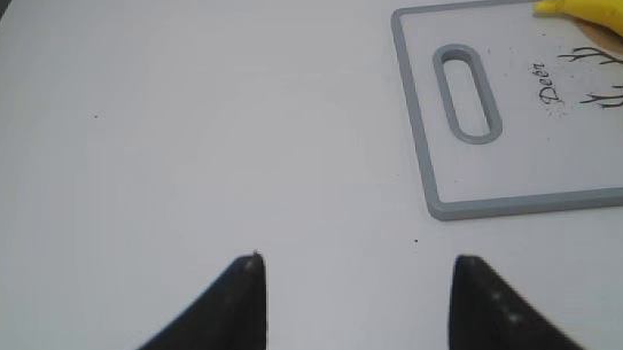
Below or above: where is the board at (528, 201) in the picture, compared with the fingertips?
Above
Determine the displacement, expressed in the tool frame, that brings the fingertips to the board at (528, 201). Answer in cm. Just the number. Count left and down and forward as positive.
[-12.2, 9.9, 25.4]
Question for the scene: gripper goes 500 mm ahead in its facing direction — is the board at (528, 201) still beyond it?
No
